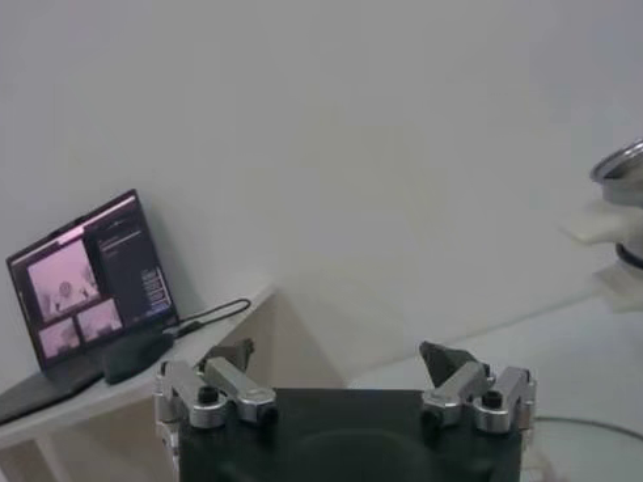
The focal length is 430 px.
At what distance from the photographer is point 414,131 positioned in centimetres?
65.6

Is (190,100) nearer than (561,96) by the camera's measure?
No

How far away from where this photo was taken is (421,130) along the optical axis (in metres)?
0.653

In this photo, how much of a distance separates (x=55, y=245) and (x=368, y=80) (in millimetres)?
686

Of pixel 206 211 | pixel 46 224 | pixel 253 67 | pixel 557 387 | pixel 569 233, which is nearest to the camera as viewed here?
pixel 569 233

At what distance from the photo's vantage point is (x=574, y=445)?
1.282ft

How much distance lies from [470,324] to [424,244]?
148 millimetres

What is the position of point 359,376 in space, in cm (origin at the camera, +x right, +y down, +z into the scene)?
(6.5, 23.2, 73.6)

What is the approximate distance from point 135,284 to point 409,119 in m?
0.568

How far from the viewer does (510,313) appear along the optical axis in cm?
66.8

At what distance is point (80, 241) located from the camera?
32.90 inches

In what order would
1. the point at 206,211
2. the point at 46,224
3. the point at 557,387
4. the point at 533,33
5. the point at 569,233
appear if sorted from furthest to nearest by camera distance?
the point at 46,224, the point at 206,211, the point at 533,33, the point at 557,387, the point at 569,233

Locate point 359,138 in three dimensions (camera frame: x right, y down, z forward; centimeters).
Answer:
(6.0, -16.2, 68.0)

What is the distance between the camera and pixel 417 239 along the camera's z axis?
686 millimetres

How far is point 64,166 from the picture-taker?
83.8 centimetres

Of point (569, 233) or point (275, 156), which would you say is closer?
point (569, 233)

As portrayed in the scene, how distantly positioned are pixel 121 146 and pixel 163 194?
12.2 cm

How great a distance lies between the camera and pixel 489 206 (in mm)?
648

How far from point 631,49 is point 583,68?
0.192 feet

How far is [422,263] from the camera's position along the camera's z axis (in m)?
0.690

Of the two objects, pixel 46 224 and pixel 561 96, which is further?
pixel 46 224

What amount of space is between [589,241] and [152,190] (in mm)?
706

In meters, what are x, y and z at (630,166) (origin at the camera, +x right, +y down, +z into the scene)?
(0.299, -0.071, 0.412)
